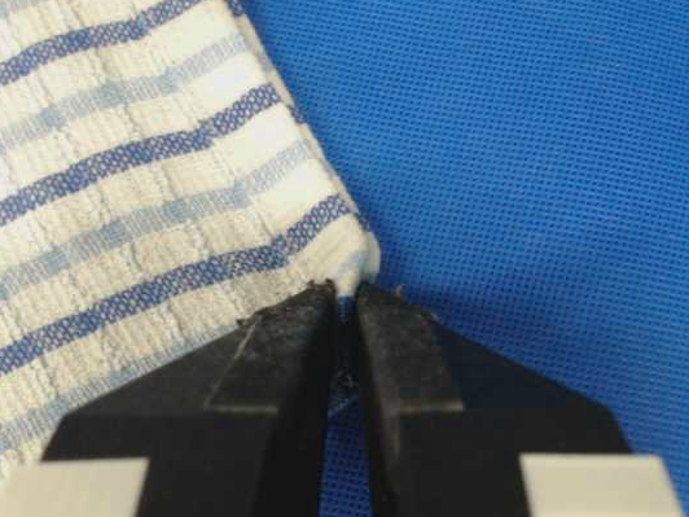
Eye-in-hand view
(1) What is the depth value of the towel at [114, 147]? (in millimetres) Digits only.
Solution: 167
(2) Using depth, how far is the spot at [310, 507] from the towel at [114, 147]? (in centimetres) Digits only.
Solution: 8.4
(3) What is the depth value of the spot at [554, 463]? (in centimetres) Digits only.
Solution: 7.7
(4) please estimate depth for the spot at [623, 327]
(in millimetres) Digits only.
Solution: 174
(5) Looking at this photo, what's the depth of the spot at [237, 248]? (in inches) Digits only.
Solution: 6.4
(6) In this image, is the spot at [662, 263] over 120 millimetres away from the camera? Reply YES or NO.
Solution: YES.
